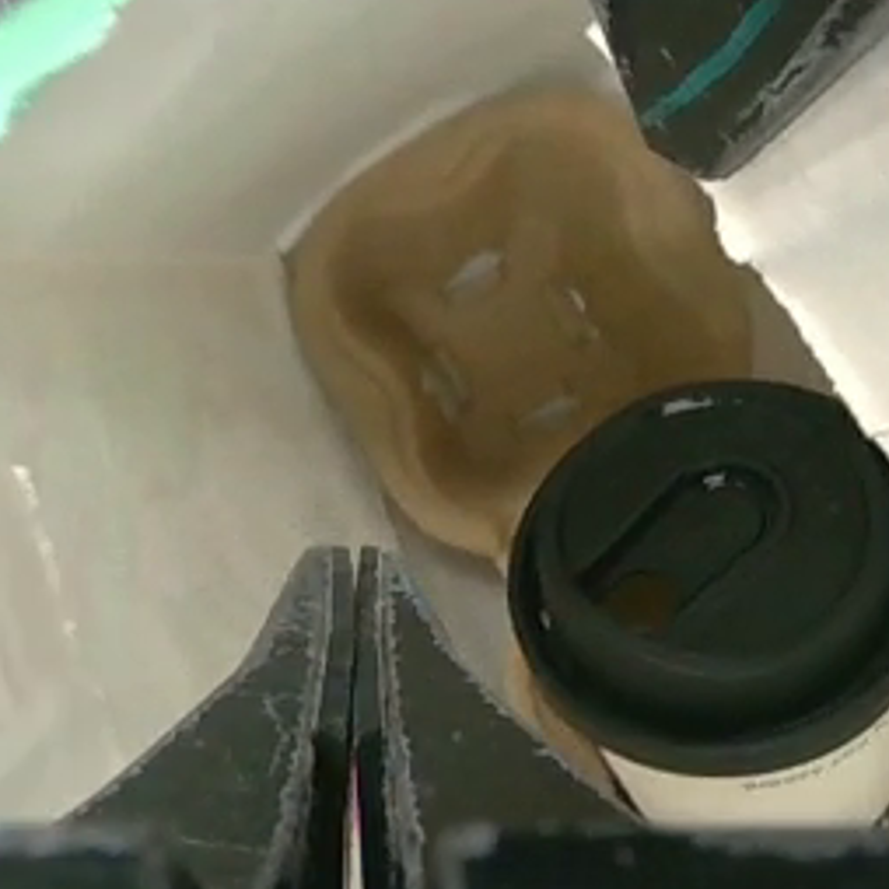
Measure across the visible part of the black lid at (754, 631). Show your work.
Physical size ≈ 8.1 cm
Edge pixels: (608, 421), (836, 748)
Size in the image = sqrt((836 - 608)^2 + (748 - 421)^2) = 399 px
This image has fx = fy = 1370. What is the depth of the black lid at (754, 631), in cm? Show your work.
Distance = focal length * physical size / size in the image = 1370 * 8.1 / 399 = 27.8 cm
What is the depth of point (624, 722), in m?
0.27
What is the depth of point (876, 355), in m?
0.16
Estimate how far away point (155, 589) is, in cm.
23.4
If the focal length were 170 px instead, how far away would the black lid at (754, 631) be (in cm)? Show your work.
Distance = focal length * physical size / size in the image = 170 * 8.1 / 399 = 3.5 cm
